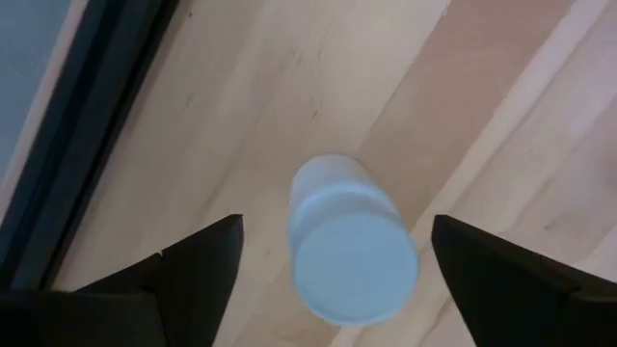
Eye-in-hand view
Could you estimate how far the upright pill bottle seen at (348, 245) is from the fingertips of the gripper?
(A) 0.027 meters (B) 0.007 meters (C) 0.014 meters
A
